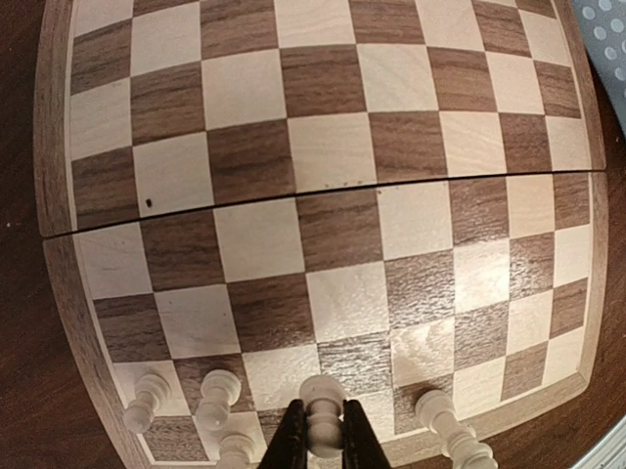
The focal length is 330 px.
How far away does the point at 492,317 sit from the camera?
0.137 metres

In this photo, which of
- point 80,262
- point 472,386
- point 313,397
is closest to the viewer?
point 313,397

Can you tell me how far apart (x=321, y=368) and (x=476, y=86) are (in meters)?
0.139

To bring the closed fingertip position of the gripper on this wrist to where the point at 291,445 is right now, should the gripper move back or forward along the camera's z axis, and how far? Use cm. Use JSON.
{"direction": "back", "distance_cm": 2.5}

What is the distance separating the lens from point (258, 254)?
121 millimetres

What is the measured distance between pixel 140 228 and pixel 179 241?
0.017 meters

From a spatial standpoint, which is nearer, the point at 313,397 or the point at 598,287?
the point at 313,397

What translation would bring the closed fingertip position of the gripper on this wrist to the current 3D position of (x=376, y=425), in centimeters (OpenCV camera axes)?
(2.4, 3.3, 4.5)

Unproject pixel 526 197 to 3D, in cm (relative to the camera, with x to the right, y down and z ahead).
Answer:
(9.4, -2.1, 13.1)

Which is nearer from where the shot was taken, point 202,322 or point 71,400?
point 202,322

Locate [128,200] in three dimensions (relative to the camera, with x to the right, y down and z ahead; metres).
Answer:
(-0.075, -0.017, 0.112)

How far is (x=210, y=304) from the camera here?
0.398ft

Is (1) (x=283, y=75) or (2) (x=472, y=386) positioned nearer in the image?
(1) (x=283, y=75)

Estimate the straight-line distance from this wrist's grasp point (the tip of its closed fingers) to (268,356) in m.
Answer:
0.041

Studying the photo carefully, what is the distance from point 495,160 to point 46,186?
0.195 meters

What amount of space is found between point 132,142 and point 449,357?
163mm

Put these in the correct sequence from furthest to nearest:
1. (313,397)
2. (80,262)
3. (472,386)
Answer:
(472,386), (80,262), (313,397)

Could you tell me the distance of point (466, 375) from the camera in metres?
0.140

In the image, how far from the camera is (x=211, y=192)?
0.116 metres

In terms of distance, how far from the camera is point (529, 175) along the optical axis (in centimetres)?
13.0

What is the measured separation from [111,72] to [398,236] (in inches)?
5.37

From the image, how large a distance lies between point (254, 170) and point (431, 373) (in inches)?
4.56

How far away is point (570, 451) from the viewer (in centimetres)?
20.0

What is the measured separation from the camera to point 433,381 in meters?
0.138

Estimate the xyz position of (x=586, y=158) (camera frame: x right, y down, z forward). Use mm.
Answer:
(141, -45, 133)

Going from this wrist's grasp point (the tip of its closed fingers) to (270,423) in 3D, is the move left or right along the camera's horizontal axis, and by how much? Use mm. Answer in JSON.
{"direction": "left", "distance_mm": 24}

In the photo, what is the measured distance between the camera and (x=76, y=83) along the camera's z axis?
102mm
